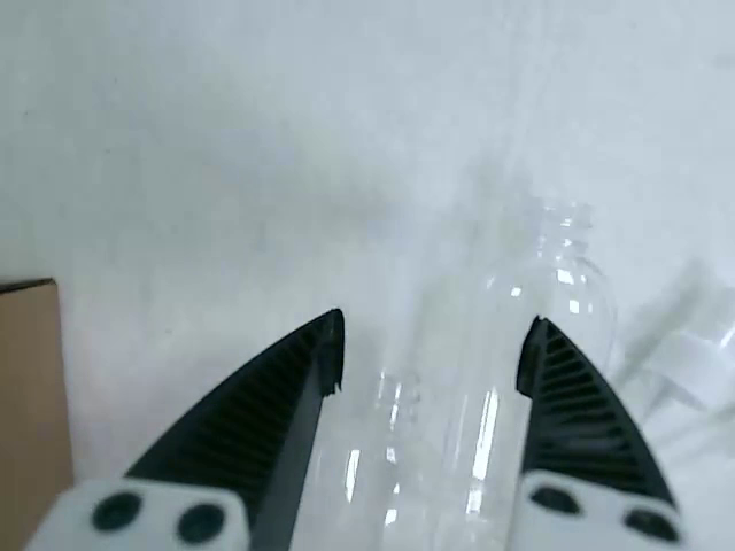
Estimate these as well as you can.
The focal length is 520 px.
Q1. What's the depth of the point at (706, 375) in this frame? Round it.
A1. roughly 8 in

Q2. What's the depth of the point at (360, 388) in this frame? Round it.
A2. roughly 7 in

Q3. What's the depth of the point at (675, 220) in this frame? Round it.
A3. roughly 7 in

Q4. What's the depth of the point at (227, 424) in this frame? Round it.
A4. roughly 4 in

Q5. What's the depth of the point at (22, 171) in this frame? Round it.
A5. roughly 6 in

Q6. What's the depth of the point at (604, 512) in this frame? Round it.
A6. roughly 3 in

